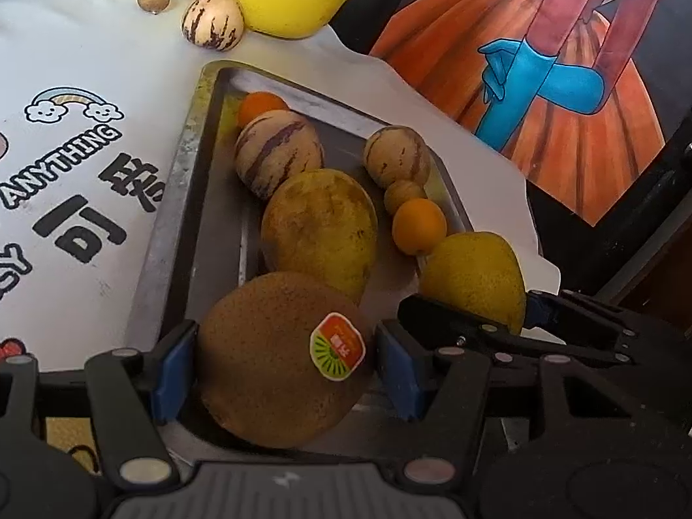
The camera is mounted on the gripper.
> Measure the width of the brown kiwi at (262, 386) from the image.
Approx. 5.3cm.
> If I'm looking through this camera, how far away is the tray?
Approx. 21.7cm.
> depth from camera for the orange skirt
Approx. 81.6cm.
